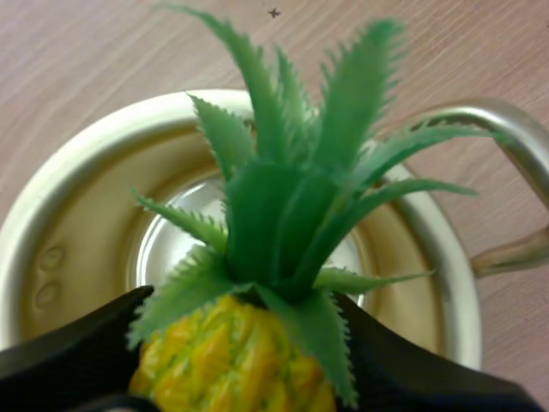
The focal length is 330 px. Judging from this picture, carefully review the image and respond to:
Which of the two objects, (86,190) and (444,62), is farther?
(444,62)

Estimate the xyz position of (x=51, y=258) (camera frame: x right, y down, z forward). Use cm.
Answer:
(-8.6, 1.9, 12.5)

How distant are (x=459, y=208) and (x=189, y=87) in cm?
15.5

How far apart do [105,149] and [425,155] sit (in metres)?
0.15

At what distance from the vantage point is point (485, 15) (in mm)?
162

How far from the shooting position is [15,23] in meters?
0.18

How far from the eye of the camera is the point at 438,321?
104mm

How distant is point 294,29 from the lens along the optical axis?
0.17 metres

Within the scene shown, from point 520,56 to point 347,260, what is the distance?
132 millimetres

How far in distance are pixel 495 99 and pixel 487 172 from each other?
0.119 feet

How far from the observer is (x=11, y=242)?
4.30 inches

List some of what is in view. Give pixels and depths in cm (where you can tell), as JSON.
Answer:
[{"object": "pineapple", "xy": [274, 240]}, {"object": "pot", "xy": [51, 206], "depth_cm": 11.0}]

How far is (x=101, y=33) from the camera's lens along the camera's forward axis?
0.18m

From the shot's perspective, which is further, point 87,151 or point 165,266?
point 165,266

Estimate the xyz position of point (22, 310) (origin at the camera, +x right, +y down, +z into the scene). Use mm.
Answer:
(-91, 36, 118)

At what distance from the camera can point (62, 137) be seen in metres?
0.18

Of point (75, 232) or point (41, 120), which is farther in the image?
point (41, 120)

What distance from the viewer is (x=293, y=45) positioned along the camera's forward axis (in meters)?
0.17
